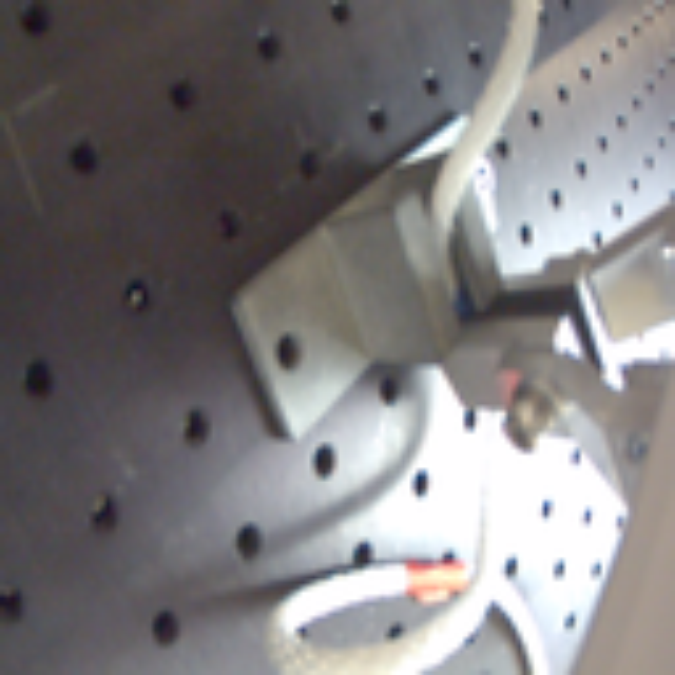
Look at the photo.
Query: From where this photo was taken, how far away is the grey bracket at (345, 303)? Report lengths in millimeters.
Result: Close to 137 mm.
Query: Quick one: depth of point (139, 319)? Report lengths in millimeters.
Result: Its depth is about 110 mm.
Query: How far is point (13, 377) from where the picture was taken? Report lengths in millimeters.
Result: Approximately 95 mm.
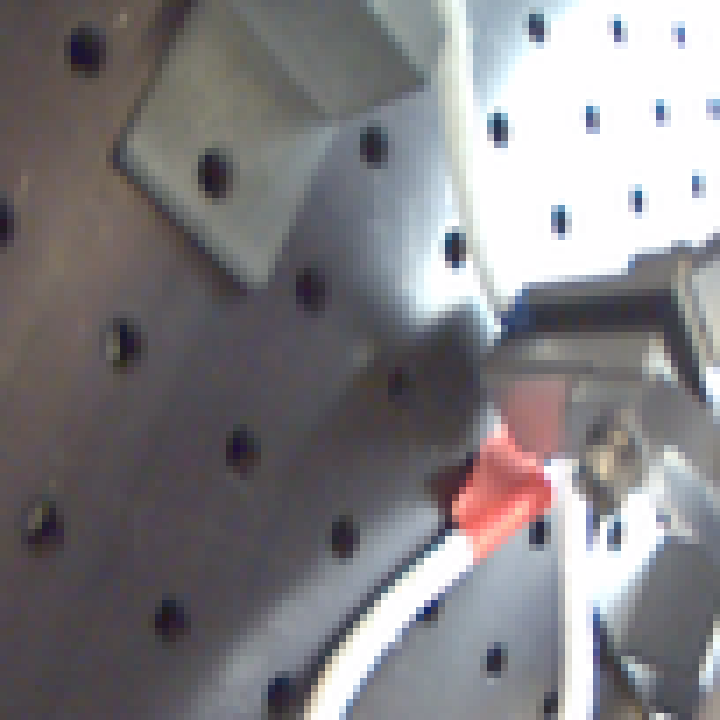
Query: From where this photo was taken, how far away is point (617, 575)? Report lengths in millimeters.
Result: Close to 183 mm.
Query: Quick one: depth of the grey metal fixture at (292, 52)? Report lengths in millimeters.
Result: Its depth is about 118 mm.
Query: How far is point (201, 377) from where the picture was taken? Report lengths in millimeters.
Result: Approximately 119 mm.
